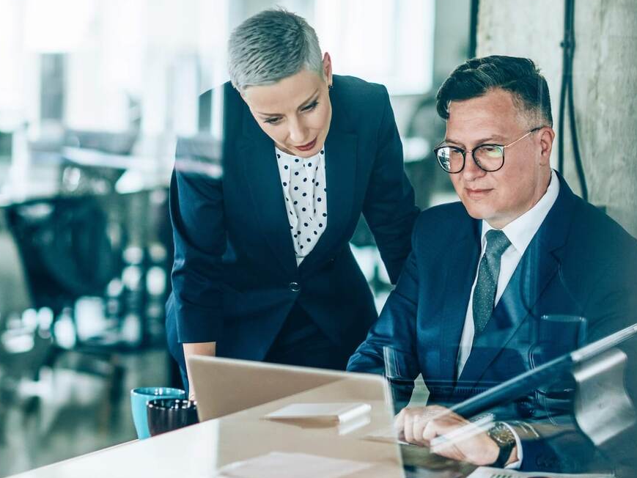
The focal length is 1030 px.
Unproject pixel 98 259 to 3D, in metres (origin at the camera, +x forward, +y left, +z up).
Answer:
(3.25, 0.69, -0.07)

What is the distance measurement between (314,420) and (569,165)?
2.40 ft

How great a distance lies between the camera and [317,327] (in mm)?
2290

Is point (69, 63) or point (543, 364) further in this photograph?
point (69, 63)

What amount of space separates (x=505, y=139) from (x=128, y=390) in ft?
5.41

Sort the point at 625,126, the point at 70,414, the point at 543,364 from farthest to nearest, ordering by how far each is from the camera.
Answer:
the point at 70,414, the point at 543,364, the point at 625,126

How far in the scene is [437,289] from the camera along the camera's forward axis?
7.14 feet

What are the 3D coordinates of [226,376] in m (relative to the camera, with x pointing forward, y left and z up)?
(1.76, 0.16, -0.23)

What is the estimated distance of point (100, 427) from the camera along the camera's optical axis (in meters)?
3.39

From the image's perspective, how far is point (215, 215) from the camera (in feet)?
7.57

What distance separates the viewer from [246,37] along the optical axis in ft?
7.38

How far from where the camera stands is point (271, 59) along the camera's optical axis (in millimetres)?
2223

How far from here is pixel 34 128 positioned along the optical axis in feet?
10.1

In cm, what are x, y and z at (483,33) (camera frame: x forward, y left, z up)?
(212, -34, 42)

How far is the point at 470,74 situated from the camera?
6.93ft

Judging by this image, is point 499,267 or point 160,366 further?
point 160,366

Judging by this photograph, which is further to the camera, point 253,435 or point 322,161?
point 322,161

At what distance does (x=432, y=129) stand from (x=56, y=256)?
1541mm

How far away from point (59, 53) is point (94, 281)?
704mm

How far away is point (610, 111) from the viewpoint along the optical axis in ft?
5.63

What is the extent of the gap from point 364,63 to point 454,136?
0.86 feet

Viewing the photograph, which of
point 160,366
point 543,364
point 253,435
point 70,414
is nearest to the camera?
point 253,435

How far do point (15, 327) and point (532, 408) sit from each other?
5.93ft
